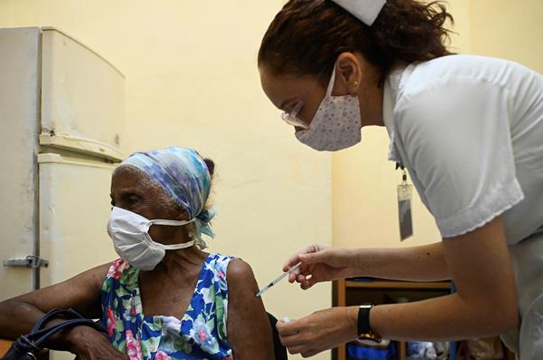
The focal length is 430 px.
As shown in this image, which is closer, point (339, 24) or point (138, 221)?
point (339, 24)

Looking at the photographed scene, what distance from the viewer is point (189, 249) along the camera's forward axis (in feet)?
4.59

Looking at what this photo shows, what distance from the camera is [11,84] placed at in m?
1.89

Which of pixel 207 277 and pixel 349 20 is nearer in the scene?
pixel 349 20

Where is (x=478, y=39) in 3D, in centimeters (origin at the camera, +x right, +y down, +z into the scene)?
(132, -89, 275)

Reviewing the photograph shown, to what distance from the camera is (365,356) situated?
232 cm

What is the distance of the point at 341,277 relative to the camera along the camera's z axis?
3.86 feet

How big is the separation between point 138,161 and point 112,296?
1.39ft

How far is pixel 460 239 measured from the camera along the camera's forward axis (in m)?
0.65

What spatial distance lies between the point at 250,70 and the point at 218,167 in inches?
24.3

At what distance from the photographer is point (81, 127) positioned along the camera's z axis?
202 centimetres

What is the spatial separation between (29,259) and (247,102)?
1.42m

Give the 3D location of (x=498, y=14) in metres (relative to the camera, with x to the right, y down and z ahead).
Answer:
(1.35, -0.98, 2.59)

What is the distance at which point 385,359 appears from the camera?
229cm

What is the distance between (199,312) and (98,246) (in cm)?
108

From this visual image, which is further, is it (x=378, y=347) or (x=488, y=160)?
(x=378, y=347)

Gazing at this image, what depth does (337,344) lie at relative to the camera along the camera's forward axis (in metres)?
0.83

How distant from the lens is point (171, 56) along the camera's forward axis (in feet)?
8.61

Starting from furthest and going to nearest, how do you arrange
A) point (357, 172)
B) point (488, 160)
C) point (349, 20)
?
point (357, 172), point (349, 20), point (488, 160)

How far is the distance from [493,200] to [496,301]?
0.16m

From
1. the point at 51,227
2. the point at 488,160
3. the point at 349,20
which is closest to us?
the point at 488,160

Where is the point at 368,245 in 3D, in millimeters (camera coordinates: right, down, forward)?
(609, 412, 2715)

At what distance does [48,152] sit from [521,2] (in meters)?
2.60
